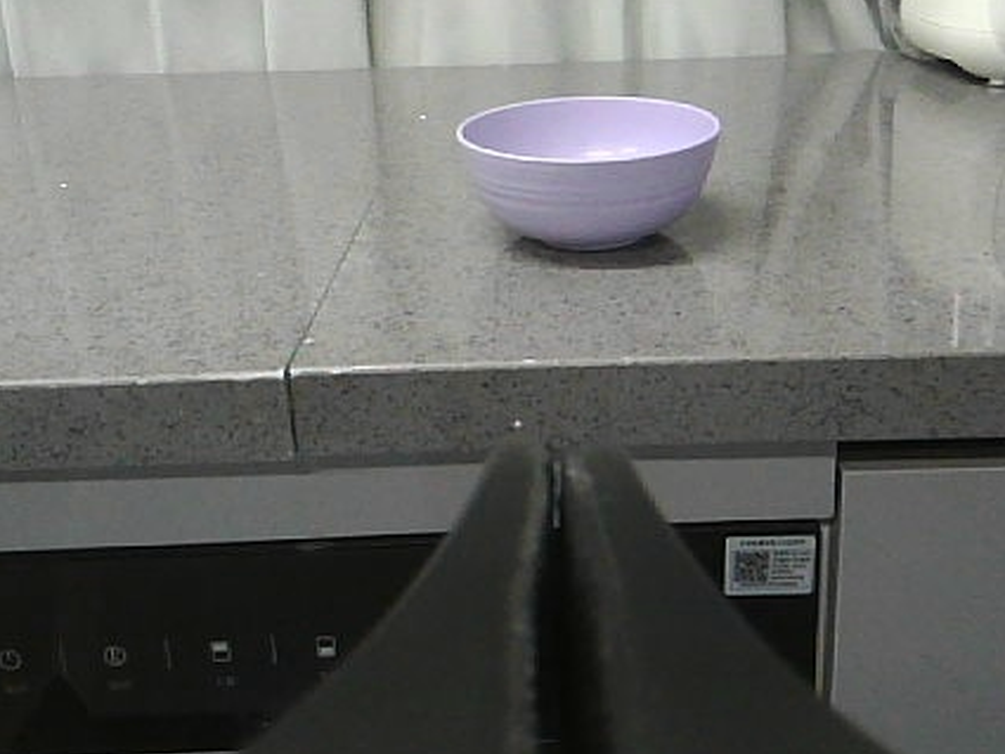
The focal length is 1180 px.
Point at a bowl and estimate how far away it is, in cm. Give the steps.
Location: (585, 173)
Edges: (471, 173), (705, 173)
Size in the image = 705 - 471 = 234 px
Physical size ≈ 11.3 cm
Distance = focal length * physical size / size in the image = 1180 * 11.3 / 234 = 57.0 cm
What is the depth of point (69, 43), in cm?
108.2
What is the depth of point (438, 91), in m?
0.982
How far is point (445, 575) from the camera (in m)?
0.090
